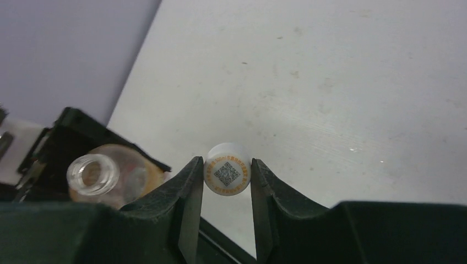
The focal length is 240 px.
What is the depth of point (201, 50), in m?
0.615
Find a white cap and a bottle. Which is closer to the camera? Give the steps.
White cap: at (227, 163), depth ~ 13.5 cm
Bottle: at (112, 165), depth ~ 19.0 cm
Compare the depths: 13.5 < 19.0
Closer to the camera: white cap
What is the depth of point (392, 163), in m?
0.365
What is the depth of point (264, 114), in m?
0.491
